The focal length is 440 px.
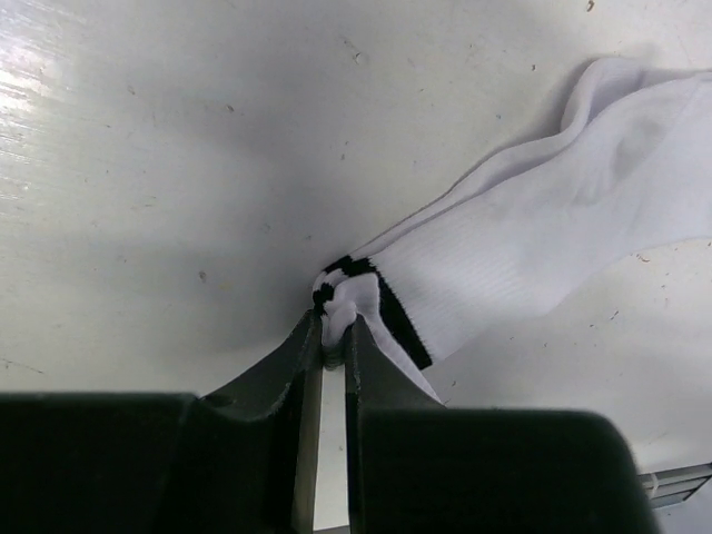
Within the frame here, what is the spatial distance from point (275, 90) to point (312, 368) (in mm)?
70

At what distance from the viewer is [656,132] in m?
0.166

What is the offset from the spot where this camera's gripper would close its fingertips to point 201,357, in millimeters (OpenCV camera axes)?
(-47, 13, 2)

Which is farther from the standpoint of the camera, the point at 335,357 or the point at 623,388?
the point at 623,388

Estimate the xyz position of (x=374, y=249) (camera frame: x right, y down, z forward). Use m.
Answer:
(0.007, -0.007, 0.151)

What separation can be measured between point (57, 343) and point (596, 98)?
0.191m

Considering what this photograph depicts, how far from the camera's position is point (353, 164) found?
13.1cm

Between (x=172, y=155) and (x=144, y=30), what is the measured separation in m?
0.028

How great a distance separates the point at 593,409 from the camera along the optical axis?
305 millimetres

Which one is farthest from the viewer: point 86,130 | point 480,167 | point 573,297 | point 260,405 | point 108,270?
point 573,297

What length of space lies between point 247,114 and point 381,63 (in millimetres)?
38

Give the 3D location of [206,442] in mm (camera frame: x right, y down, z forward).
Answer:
(-12, 14, 35)

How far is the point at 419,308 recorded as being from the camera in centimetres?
17.3

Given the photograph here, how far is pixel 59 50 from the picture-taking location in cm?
9.0

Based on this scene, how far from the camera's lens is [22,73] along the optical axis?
9.0 cm

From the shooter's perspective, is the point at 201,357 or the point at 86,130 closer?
the point at 86,130

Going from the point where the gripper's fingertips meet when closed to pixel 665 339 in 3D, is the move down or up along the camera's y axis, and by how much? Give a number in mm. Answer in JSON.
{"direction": "down", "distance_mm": 28}

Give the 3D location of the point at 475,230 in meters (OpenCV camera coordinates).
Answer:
(0.045, -0.014, 0.161)

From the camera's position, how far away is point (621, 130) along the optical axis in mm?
159

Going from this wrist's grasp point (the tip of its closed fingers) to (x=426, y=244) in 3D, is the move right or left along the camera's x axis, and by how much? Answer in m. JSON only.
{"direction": "right", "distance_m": 0.032}

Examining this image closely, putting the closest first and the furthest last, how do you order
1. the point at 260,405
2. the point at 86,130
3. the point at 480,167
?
1. the point at 260,405
2. the point at 86,130
3. the point at 480,167

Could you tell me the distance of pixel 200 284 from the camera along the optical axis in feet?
0.441

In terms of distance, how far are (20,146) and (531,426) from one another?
11.7 cm

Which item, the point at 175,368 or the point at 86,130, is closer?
the point at 86,130

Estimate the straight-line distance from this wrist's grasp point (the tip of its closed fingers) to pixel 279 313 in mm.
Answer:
21

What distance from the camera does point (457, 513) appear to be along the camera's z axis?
0.029 meters
